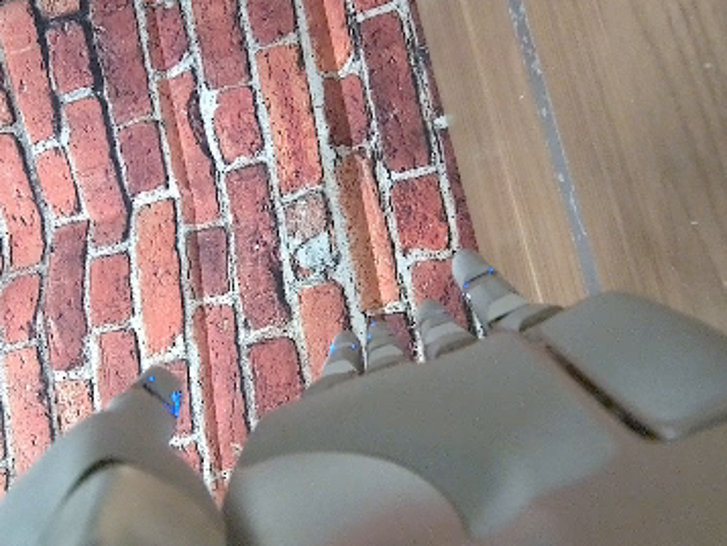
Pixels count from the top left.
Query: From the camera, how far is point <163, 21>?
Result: 56.5 centimetres.
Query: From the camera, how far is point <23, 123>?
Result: 57.1 centimetres.
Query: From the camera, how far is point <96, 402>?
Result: 55.0 centimetres.
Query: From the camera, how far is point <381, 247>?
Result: 54.8 centimetres.
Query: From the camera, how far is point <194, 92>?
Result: 56.3 centimetres.
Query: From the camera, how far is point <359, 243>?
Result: 54.7 centimetres.
